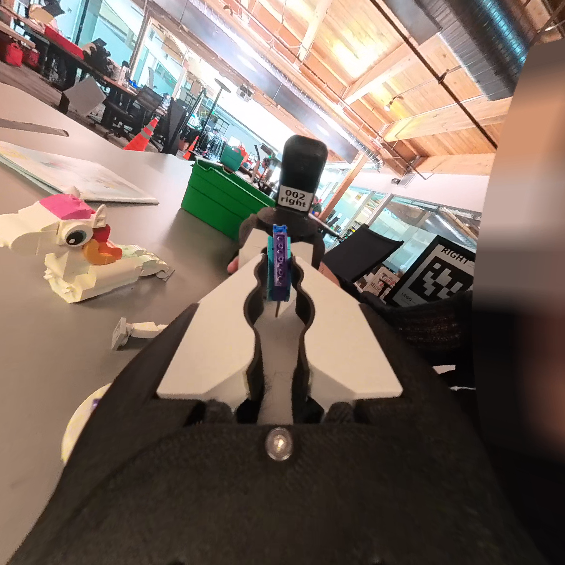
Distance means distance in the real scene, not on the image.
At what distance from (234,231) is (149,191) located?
0.18m

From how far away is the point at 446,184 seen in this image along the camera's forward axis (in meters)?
4.66

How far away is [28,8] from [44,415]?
727.3 centimetres

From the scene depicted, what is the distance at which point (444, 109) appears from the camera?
3.87 metres

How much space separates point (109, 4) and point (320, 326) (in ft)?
25.91

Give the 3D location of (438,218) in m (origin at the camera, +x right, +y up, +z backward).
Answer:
(3.279, 1.353, -4.989)

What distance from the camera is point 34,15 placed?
11.935ft

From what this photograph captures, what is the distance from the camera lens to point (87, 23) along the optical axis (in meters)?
4.45

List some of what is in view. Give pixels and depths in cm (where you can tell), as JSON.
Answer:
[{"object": "booklet", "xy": [76, 180]}, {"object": "green bin", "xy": [220, 198], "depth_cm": 47.0}]

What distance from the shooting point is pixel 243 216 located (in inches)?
19.08

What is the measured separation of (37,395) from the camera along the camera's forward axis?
0.12 meters

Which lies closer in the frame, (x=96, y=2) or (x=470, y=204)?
(x=470, y=204)

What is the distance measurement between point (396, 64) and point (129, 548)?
4.72m

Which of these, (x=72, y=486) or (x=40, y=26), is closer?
(x=72, y=486)

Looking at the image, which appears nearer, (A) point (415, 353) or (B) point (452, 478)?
(B) point (452, 478)

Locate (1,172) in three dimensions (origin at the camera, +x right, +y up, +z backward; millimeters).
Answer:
(-292, 114, -247)

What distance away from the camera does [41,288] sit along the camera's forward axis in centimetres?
16.9

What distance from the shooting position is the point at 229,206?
476 mm
